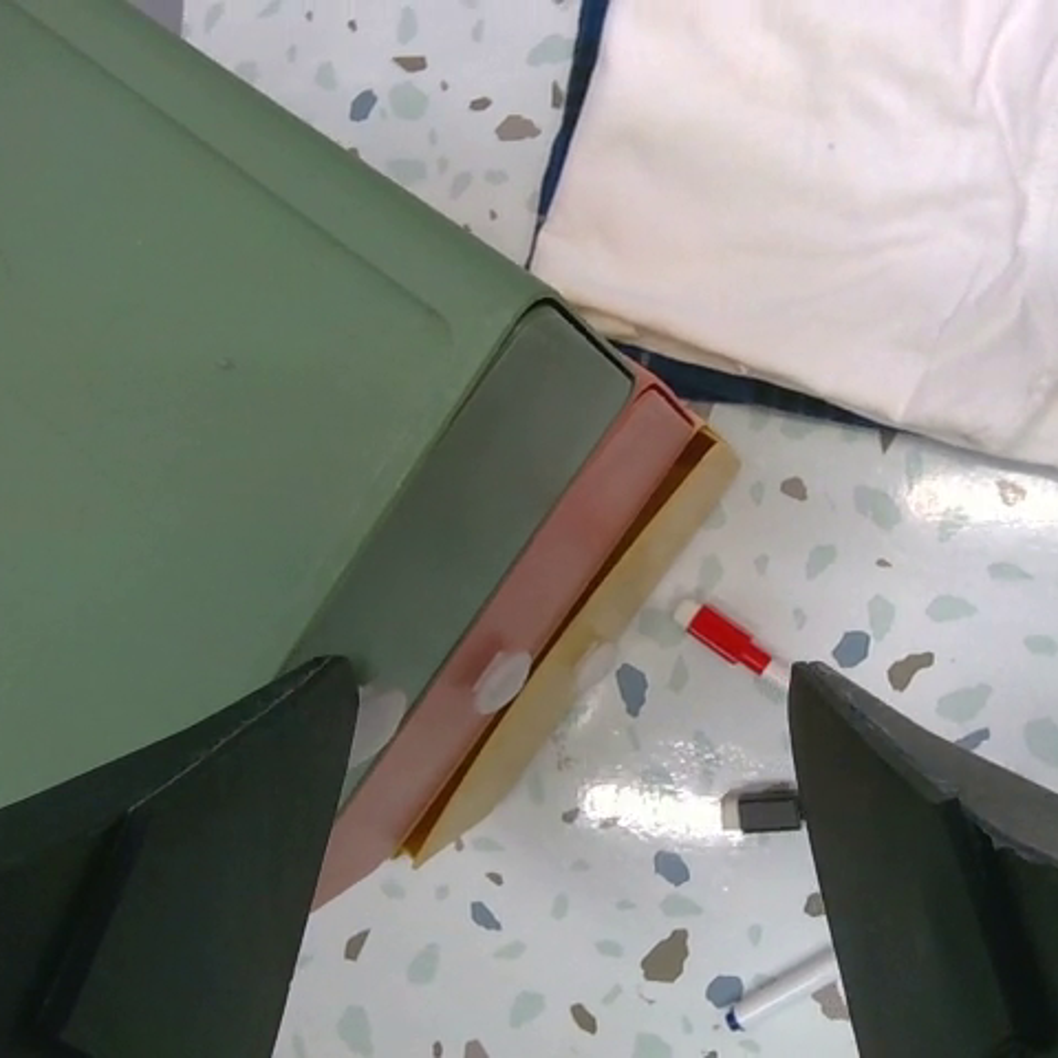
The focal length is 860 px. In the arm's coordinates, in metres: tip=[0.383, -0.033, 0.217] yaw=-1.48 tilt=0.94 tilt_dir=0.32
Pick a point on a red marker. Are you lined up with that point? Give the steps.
Red marker: pixel (708, 627)
Spot straight below the gripper: (740, 631)
Error right in the picture ≈ -0.012 m
Error up in the picture ≈ 0.001 m
Picture right, in the arm's axes = (cos(yaw), sin(yaw)) = (cos(-1.48), sin(-1.48)) = (0.091, -0.996)
Picture up, in the arm's axes = (-sin(yaw), cos(yaw)) = (0.996, 0.091)
Move = error right · picture right + error up · picture up = -0.012 · (0.091, -0.996) + 0.001 · (0.996, 0.091) = (0.000, 0.012) m
Goal = tip + move = (0.383, -0.033) + (0.000, 0.012) = (0.383, -0.021) m
Distance to move = √(0.000² + 0.012²) = 0.012 m
Lined up (within 0.02 m)? 0.012 < 0.02, so yes
